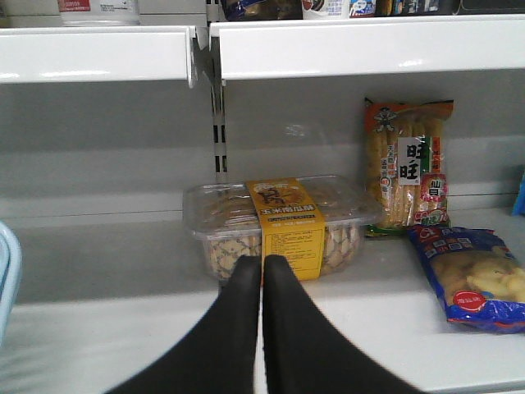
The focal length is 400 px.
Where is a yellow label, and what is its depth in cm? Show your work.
Location: (283, 226)
Endpoints: (261, 234), (324, 221)
Apparent size = sqrt((324 - 261)**2 + (234 - 221)**2) = 64 px
Real size ~ 7.5 cm
Depth = focal length * real size / apparent size = 400 * 7.5 / 64 = 46.9 cm
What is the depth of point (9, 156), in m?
0.619
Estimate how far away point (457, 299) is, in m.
0.424
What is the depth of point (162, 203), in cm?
66.4
